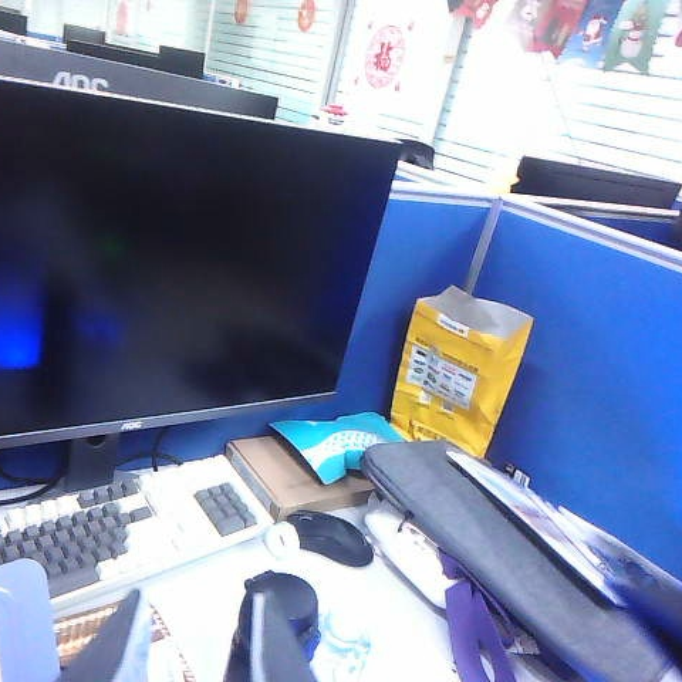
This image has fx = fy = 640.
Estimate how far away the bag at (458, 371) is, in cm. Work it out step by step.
Real size ≈ 17.3 cm
Edge pixels: (404, 353), (509, 388)
Apparent size = √((509 - 404)² + (388 - 353)²) = 111 px
Distance from the camera = focal length × real size / apparent size = 640 × 17.3 / 111 = 99.7 cm
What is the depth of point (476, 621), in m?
0.76
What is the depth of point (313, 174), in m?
0.73
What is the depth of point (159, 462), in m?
0.96
